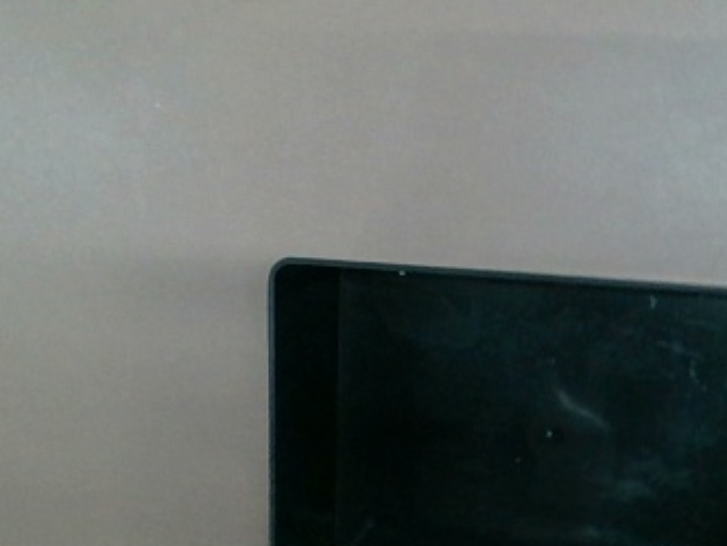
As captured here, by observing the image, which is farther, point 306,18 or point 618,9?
point 306,18

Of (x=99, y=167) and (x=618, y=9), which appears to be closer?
(x=618, y=9)

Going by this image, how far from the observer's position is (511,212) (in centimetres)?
56.5

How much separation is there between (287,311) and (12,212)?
0.867 ft

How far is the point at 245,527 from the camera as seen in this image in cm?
64.8

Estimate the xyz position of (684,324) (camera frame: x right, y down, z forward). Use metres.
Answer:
(0.211, 0.033, 0.533)

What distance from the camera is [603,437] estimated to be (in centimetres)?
55.7

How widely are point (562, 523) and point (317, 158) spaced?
1.005 ft

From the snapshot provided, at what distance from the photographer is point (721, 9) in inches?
20.23

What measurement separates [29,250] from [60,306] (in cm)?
4.7

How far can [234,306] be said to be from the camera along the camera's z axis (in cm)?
63.2

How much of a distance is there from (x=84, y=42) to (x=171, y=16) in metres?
0.069

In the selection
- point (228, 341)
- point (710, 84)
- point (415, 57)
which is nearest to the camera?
point (710, 84)

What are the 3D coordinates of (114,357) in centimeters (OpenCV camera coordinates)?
(-18.4, 6.5, 66.5)

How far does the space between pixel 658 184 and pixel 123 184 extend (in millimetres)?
376

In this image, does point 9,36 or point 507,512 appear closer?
point 507,512

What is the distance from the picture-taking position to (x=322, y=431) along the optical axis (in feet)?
1.951

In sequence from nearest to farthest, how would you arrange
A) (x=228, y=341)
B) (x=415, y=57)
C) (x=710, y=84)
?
(x=710, y=84) < (x=415, y=57) < (x=228, y=341)

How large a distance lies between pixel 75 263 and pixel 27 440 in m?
0.149

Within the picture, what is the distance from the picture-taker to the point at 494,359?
1.889 ft

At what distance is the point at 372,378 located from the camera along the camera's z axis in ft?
1.986

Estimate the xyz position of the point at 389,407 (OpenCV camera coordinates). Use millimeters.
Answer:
(19, 96, 604)

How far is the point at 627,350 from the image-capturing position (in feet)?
1.793
